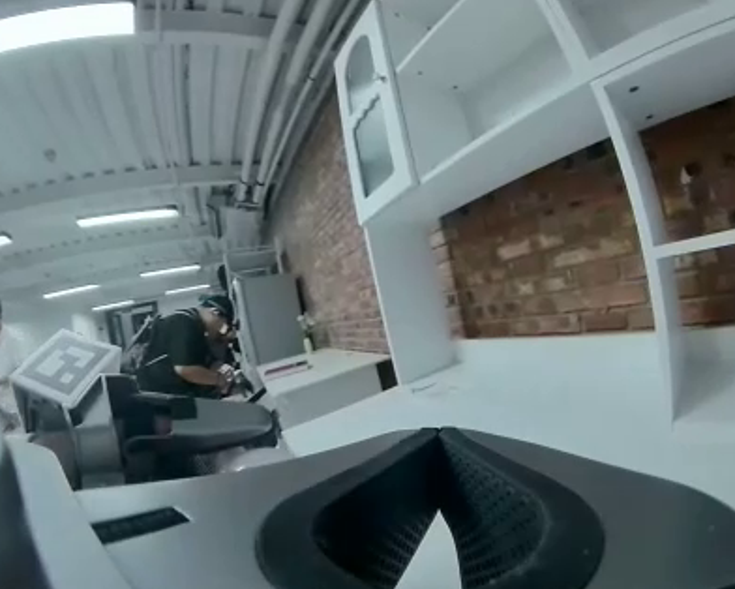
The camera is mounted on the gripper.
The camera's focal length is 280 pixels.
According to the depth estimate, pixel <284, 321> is 2.9 metres from the camera.
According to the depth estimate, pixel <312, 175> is 2.2 metres from the camera.
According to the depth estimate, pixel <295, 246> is 3.0 metres from the camera.
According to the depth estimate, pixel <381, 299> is 0.9 metres from the camera.
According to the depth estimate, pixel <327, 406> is 1.3 metres from the camera.
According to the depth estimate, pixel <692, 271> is 0.3 metres from the camera.
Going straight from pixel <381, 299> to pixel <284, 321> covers 2.2 metres.
